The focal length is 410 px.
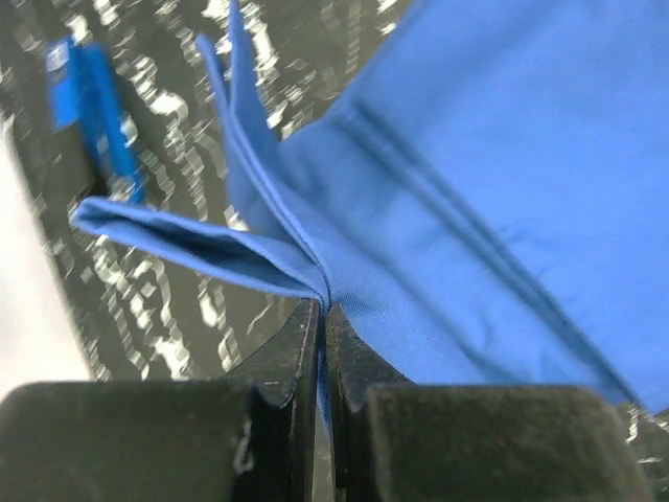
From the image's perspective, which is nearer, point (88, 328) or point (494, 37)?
point (494, 37)

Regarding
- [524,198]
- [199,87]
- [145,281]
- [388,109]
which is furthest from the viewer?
[145,281]

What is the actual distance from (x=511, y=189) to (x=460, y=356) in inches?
4.25

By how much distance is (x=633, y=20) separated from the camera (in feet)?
0.783

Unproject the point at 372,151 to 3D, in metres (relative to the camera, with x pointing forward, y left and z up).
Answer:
(0.287, -0.032, 0.072)

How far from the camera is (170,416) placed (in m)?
0.032

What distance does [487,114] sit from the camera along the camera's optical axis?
0.827 feet

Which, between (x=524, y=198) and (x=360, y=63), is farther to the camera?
(x=360, y=63)

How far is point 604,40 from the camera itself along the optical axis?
241 millimetres

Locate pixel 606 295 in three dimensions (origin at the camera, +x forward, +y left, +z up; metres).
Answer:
(0.239, -0.165, -0.025)

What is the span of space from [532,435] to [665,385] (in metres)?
0.275

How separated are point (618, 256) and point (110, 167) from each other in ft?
1.265

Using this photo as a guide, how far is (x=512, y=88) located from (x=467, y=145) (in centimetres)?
4.3

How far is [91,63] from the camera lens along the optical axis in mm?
356

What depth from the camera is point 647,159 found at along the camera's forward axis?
9.21 inches

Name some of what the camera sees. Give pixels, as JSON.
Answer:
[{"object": "blue cloth", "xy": [315, 274]}]

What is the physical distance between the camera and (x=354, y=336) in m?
0.103

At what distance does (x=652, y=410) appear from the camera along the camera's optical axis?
235 millimetres
